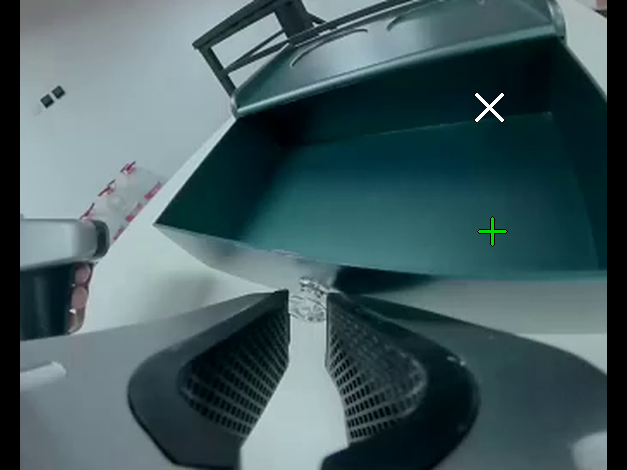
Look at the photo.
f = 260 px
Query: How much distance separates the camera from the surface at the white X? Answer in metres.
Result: 0.146 m or so.
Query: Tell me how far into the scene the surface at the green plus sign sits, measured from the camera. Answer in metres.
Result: The depth is 0.125 m.
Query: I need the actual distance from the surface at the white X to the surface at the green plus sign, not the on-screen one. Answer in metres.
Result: Looks like 0.091 m.
